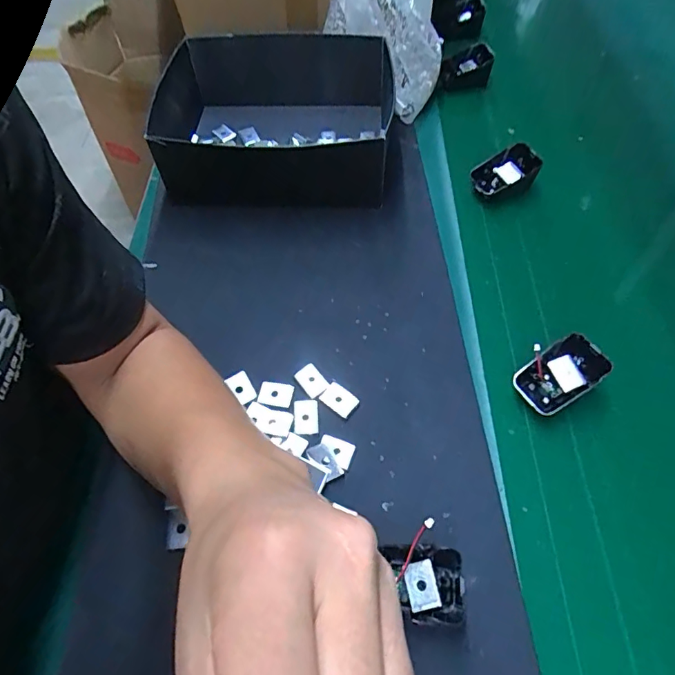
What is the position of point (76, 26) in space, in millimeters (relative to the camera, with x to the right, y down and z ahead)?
(-633, -754, 1186)

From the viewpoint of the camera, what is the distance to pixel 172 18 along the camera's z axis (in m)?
1.286

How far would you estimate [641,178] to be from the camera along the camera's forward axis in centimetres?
103.6

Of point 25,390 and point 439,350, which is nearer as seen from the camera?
point 25,390

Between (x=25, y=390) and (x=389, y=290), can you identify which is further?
(x=389, y=290)

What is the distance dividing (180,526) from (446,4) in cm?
81.5

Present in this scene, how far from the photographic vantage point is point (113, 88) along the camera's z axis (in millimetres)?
1093

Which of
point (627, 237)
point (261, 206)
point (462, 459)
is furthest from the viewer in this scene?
point (627, 237)

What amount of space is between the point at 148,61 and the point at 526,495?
1489mm

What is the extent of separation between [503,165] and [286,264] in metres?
0.263

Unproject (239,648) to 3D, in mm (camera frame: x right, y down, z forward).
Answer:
(-22, 68, 108)

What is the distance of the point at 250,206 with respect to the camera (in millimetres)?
525

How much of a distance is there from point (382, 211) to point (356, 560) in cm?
44.6

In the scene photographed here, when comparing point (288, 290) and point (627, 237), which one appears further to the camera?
point (627, 237)

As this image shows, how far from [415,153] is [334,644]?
55.1 centimetres

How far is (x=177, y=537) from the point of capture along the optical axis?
1.151ft

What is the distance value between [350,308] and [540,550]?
249 millimetres

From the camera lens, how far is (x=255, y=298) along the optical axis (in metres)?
0.472

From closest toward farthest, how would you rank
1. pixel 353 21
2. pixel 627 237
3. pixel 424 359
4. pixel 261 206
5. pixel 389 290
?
pixel 424 359
pixel 389 290
pixel 261 206
pixel 353 21
pixel 627 237

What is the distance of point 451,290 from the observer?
0.459 meters

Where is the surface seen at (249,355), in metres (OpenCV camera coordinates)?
(-0.079, 0.016, 0.437)

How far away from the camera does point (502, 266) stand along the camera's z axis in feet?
1.628

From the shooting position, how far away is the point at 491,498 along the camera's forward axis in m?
0.363
